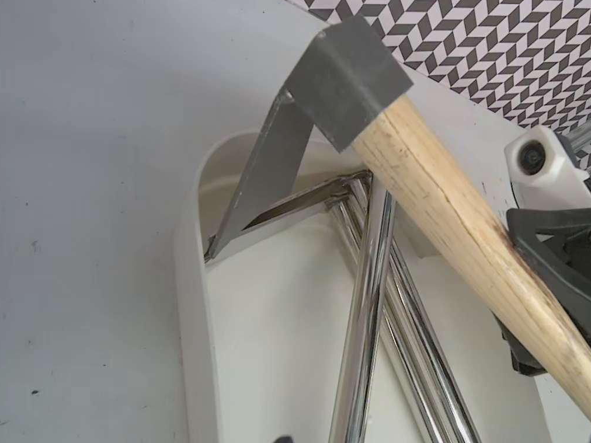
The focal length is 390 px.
distance camera to the surface at [127, 38]:
36.2cm.
Euclidean the surface at [164, 428]–the surface at [302, 309]:
11.4cm.
depth to the surface at [84, 94]:
32.5cm.
closest to lens, the surface at [302, 309] or the surface at [176, 37]:
The surface at [302, 309].
the surface at [87, 275]–the surface at [235, 55] distance:
23.2cm.
3D dist the surface at [84, 94] to the surface at [176, 37]:
10.0cm.
